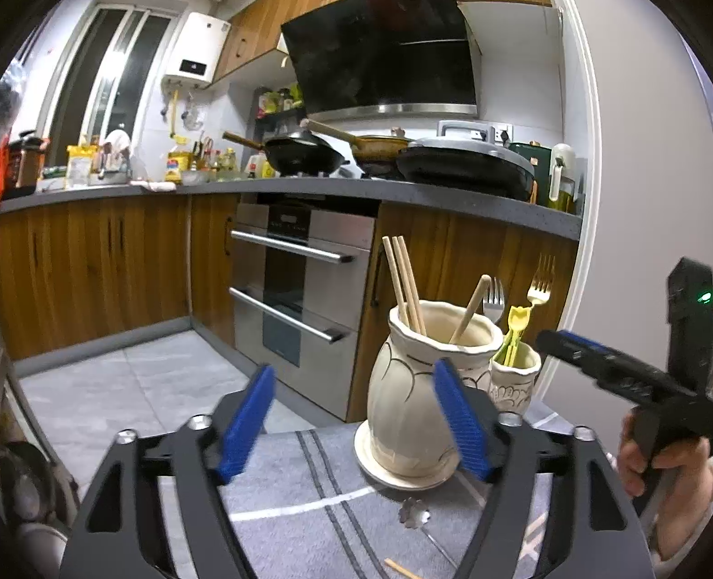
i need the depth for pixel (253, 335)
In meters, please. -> approximately 1.004 meters
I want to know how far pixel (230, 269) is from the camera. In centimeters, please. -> approximately 102.5 centimeters
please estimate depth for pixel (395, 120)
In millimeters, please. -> approximately 1119 millimeters
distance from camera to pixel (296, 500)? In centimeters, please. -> approximately 17.9 centimeters
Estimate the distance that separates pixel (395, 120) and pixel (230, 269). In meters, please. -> approximately 0.981 meters
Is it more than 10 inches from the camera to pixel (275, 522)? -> no
